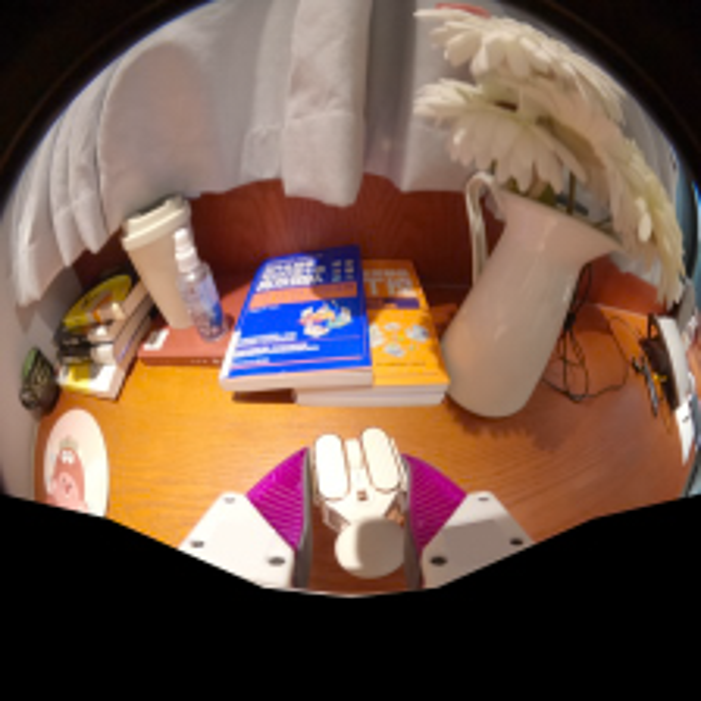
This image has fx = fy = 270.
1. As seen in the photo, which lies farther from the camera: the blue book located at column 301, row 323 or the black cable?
The black cable.
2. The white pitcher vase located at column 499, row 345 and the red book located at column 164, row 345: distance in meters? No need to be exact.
About 0.37 m.
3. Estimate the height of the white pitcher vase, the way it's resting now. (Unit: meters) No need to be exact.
About 0.21 m.
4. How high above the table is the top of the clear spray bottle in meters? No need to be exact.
About 0.15 m.
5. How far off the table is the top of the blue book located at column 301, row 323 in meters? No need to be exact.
About 0.06 m.
